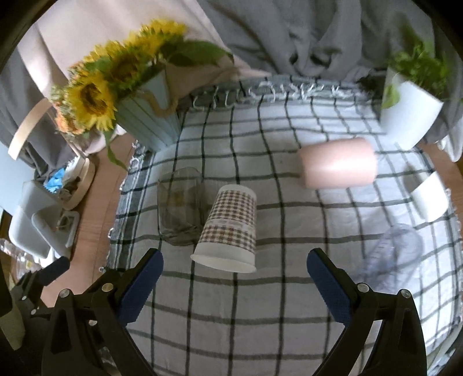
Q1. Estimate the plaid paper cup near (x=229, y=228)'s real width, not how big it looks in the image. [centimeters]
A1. 5.6 cm.

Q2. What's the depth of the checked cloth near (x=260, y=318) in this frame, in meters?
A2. 0.177 m.

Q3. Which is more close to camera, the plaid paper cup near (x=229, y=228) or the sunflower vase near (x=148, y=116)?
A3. The plaid paper cup.

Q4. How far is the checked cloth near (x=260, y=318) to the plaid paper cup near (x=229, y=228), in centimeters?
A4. 12.0 cm.

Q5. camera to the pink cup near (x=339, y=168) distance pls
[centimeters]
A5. 19.6 cm.

